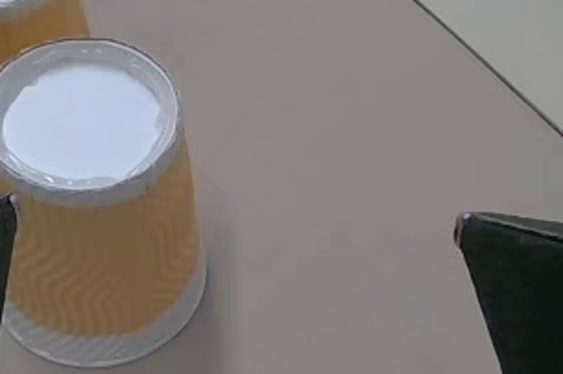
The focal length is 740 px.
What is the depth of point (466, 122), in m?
0.309
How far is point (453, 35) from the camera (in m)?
0.341
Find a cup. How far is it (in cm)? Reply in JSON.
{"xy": [80, 116], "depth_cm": 19.2}
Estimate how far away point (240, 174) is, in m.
0.287
